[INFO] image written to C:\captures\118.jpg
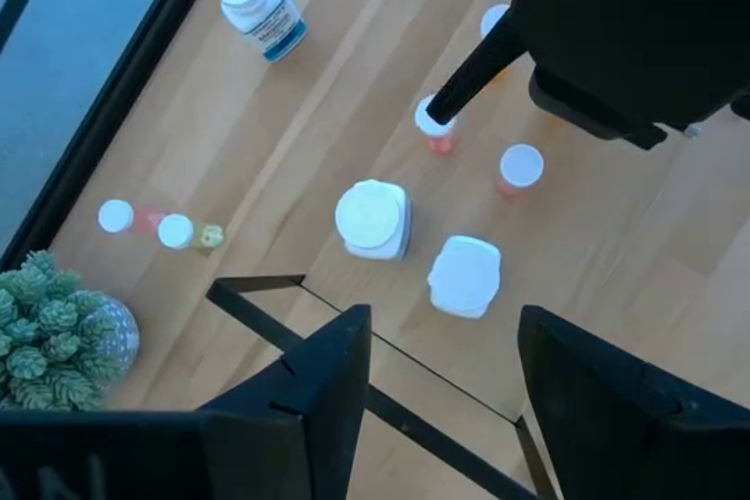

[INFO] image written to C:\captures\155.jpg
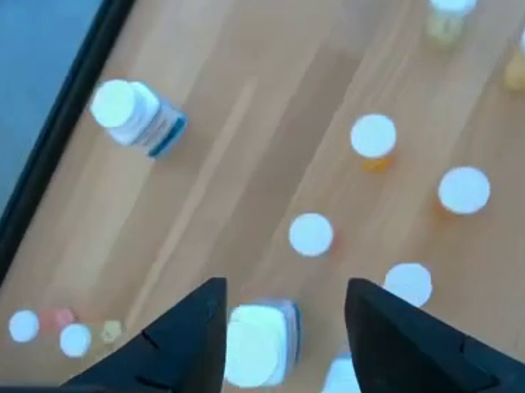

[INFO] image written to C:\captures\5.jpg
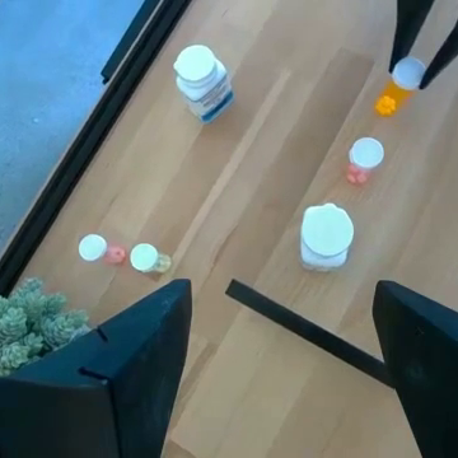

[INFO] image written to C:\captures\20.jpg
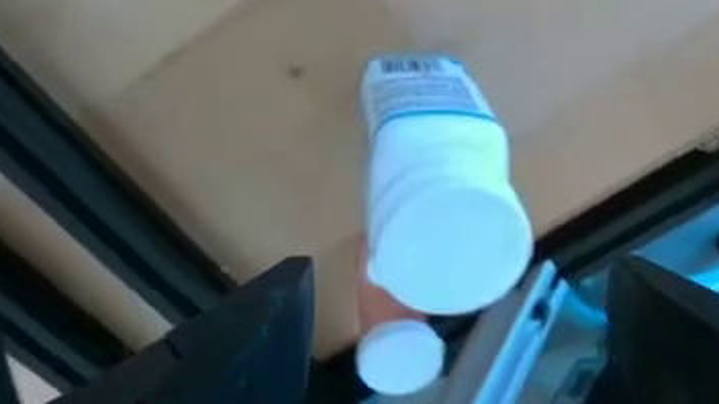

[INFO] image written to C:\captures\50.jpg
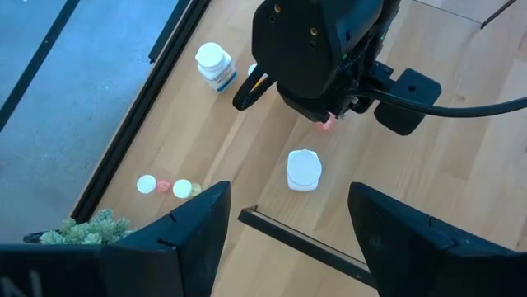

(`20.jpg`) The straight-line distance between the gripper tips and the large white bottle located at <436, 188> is 2.0 in.
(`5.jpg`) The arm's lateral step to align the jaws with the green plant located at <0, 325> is 8.3 in left.
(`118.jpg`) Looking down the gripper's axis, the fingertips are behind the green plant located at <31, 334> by 7.0 in.
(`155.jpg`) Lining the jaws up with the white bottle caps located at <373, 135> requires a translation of 2.7 in right and 0.5 in up.
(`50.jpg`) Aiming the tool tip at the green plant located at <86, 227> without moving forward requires 9.5 in left and 6.0 in down.
